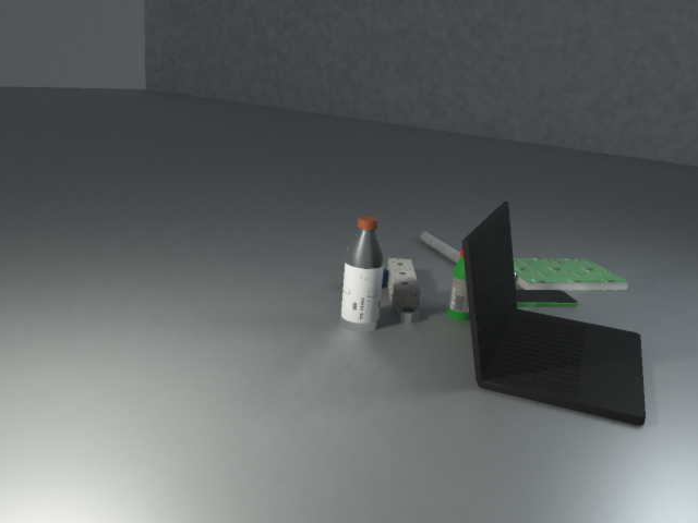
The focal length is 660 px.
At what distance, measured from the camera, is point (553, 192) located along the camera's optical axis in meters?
2.467

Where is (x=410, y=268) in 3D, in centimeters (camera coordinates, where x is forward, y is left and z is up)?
(124.3, -11.8, -1.3)

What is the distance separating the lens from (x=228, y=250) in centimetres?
140.7

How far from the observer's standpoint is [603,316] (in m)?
1.179

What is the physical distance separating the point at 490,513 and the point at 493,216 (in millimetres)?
486

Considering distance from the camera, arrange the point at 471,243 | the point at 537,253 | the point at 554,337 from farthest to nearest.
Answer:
the point at 537,253, the point at 554,337, the point at 471,243

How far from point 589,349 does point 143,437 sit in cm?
65.7

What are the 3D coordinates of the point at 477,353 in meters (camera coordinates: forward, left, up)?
(0.863, -0.170, -0.122)

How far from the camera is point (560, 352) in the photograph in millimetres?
976

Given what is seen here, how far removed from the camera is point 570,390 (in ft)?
2.811

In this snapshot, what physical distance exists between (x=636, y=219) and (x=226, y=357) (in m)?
1.631

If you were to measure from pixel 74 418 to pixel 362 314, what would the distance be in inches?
17.19

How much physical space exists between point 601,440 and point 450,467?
20.5 centimetres

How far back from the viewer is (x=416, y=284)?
115.2 centimetres

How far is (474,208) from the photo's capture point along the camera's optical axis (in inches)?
80.41

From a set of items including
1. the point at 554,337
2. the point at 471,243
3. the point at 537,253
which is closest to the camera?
the point at 471,243

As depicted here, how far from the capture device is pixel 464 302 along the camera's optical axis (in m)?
1.101

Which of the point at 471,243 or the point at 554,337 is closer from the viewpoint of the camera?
the point at 471,243

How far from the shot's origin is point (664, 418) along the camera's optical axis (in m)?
0.826

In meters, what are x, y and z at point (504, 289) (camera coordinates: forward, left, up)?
(1.043, -0.250, -0.045)

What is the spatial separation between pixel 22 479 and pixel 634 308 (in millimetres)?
1048

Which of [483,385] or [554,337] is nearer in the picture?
[483,385]
